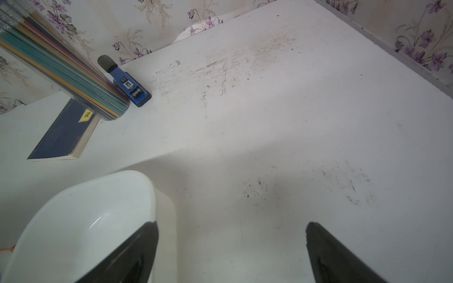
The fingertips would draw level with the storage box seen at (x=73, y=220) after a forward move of 0.073 m.
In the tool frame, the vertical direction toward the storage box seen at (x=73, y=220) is down.
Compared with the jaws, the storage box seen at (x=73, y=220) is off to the left.
